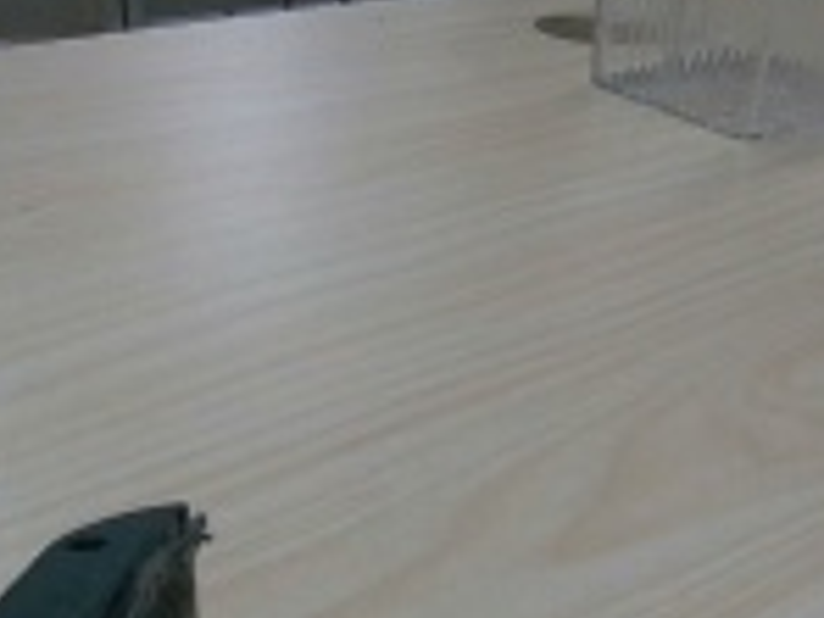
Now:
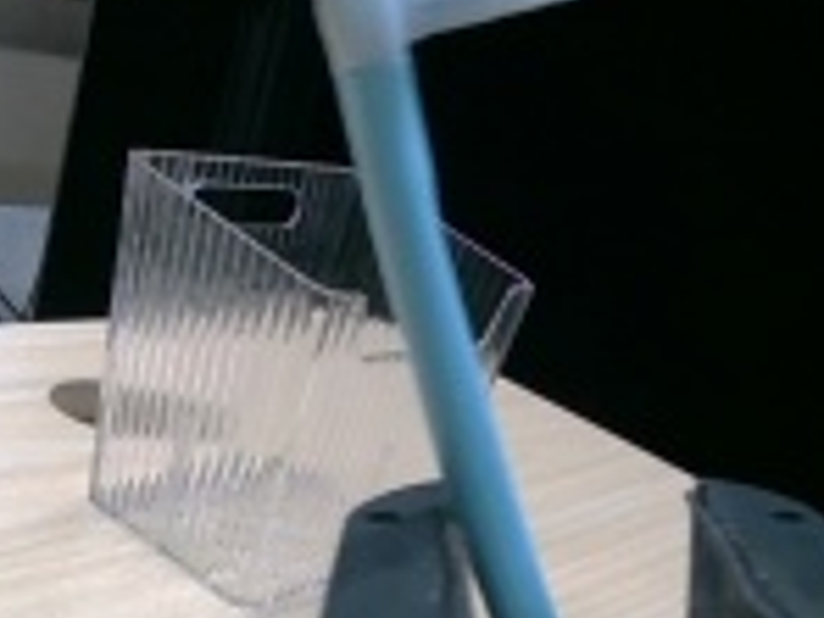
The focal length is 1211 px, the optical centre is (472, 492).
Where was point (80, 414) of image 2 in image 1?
[565, 34]
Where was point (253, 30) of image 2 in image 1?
out of view
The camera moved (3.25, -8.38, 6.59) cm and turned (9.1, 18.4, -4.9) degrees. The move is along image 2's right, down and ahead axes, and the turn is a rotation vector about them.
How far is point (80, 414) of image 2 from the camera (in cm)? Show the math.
Match in image 1: (565, 34)
Lens distortion: small
Corrected for the turn = (565, 34) rotated by (-9.1, -18.4, 4.9) degrees = (205, 229)
Shift in y = 229 - 414 = -185 px
Pixels from centre = 229 - 492 = -263 px
Depth = (focal length × move down - pixels from centre × move ahead) / shift = (1211 × (-8.38) - (-263) × 6.59) / (-185) = (-10148.18 - (-1733.17)) / (-185) = -8415.01 / (-185) = 45.5 cm
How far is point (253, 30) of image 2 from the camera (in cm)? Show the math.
Match in image 1: out of view, so can't triangulate
Depth by eye ≈ 128.2 cm
